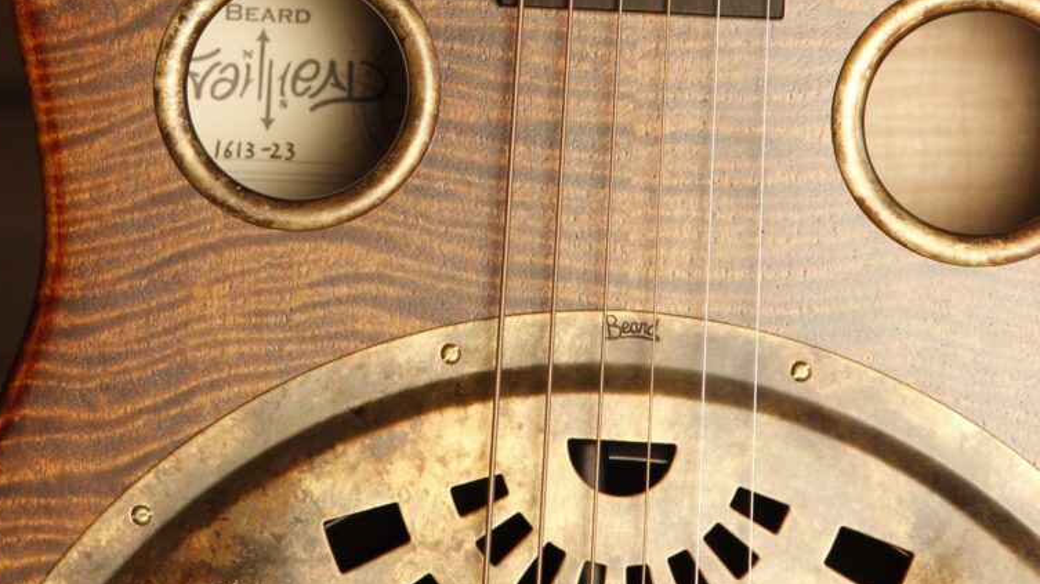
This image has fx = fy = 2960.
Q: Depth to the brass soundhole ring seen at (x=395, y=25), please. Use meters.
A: 0.609
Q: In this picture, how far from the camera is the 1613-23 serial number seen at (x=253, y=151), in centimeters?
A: 62.6
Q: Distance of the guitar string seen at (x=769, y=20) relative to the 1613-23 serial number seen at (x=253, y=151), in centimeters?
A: 11.2
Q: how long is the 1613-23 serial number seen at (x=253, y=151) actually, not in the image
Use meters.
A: 0.018
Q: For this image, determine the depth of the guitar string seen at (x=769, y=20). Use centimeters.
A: 61.0
